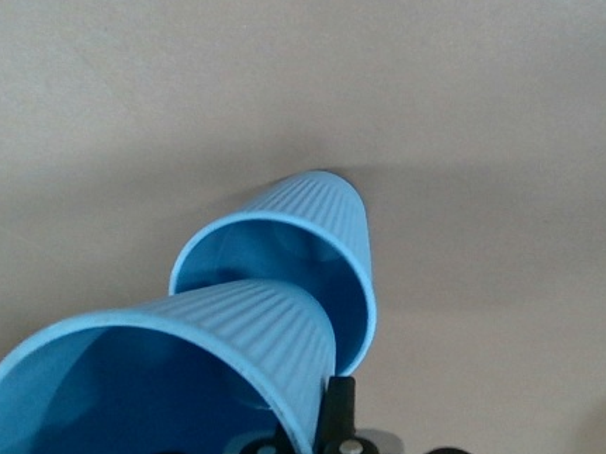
Prompt: From where this photo was taken, how far away is the spot at pixel (183, 300) (centimetres)? Tell me briefly.
Response: The depth of the spot at pixel (183, 300) is 16.0cm.

Prompt: Give me the range from the camera to the held cup at (151, 409). (Unit: centimetres) Tell me briefly.
Response: The held cup at (151, 409) sits 19.0cm from the camera.

Prompt: Which lies at the greater depth: the spot at pixel (284, 322) or the spot at pixel (418, 75)? Use a full sentence.
Response: Between the spot at pixel (418, 75) and the spot at pixel (284, 322), the one that lies farther from the camera is the spot at pixel (418, 75).

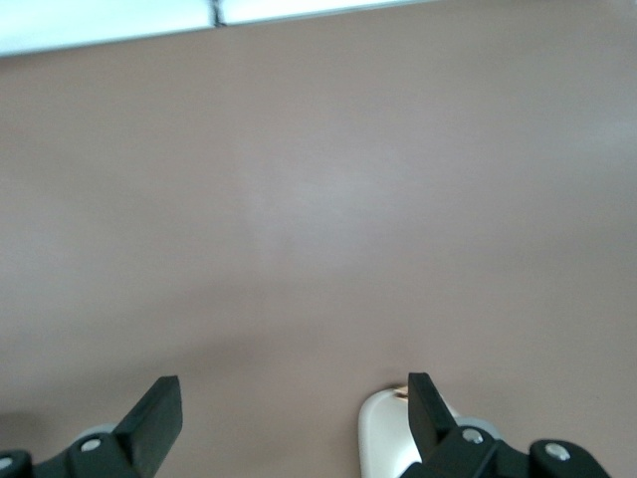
Prompt: From where this photo was taken, how far away is the toaster at (383, 433) (centimetres)? Tell me briefly.
Response: The depth of the toaster at (383, 433) is 55.6cm.

Prompt: Give me the range from the camera to the spot at pixel (618, 155). (Unit: centimetres) Tell me briefly.
Response: The spot at pixel (618, 155) sits 66.2cm from the camera.

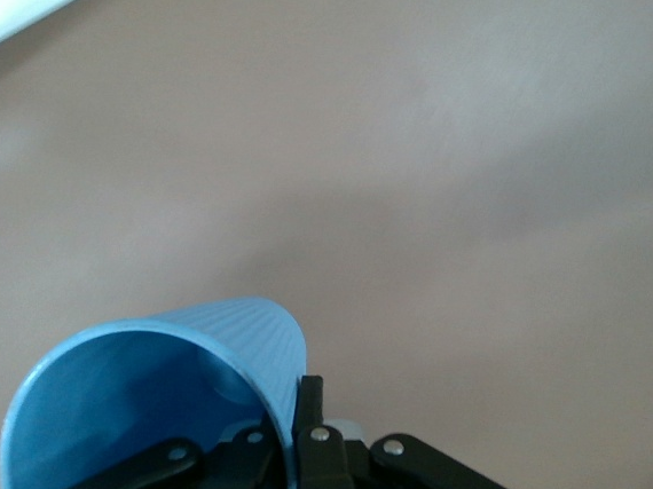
Prompt: From where this photo was taken, how far away is the spot at pixel (495, 435) (centimetres)? Tell me briefly.
Response: The depth of the spot at pixel (495, 435) is 45.4cm.

Prompt: Give me the range from the camera to the spot at pixel (95, 92). (Unit: centimetres) Tell me briefly.
Response: The spot at pixel (95, 92) sits 43.7cm from the camera.

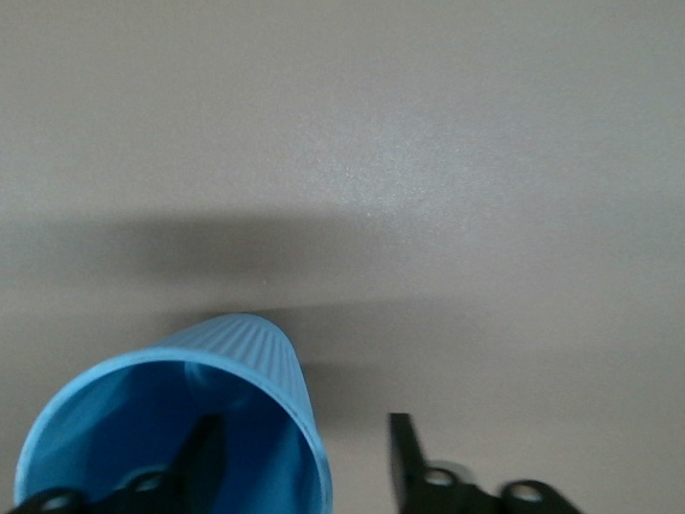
Prompt: From where this photo was taken, how far away is the cup at (178, 422) (centimetres)? Tell me briefly.
Response: The depth of the cup at (178, 422) is 20.1cm.

Prompt: Give me the range from the camera to the spot at pixel (498, 199). (Unit: centimetres) Tell me briefly.
Response: The spot at pixel (498, 199) sits 22.1cm from the camera.

